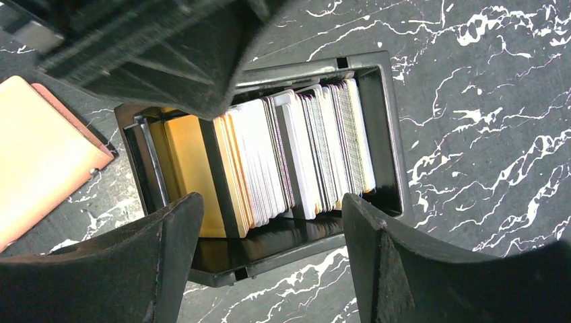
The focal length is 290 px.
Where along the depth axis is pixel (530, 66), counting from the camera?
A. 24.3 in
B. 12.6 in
B
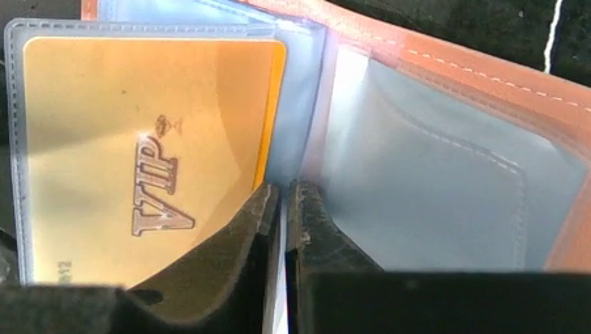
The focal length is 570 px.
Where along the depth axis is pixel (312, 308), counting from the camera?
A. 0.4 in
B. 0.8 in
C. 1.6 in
C
